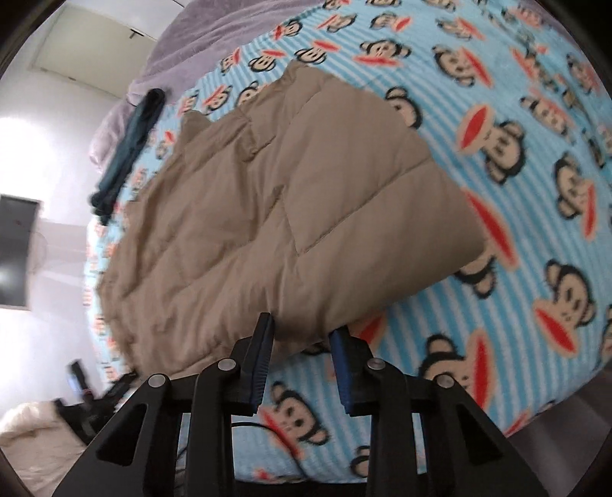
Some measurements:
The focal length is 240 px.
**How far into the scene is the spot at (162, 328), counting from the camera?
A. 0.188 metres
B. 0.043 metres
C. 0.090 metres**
A

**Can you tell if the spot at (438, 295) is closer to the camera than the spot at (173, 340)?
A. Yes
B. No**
A

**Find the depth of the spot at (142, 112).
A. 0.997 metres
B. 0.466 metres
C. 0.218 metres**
B

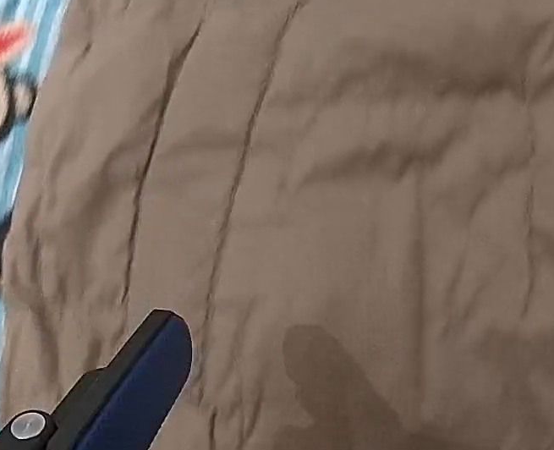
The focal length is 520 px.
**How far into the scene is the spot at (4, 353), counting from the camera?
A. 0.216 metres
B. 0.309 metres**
A

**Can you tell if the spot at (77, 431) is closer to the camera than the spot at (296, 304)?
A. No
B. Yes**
B

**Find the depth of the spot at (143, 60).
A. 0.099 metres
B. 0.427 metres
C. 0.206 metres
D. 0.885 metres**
C

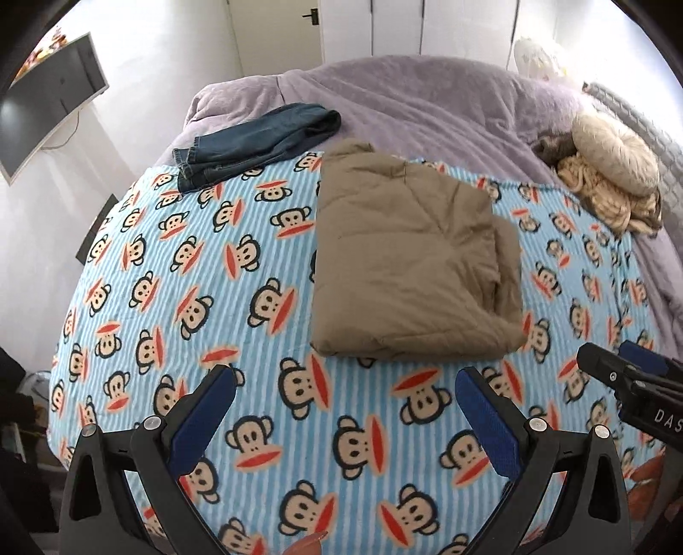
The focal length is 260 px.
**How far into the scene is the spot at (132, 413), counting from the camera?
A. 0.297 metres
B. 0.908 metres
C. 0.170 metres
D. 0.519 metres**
A

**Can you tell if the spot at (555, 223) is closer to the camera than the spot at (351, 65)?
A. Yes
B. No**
A

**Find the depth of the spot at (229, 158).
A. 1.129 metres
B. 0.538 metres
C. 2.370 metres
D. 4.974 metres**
B

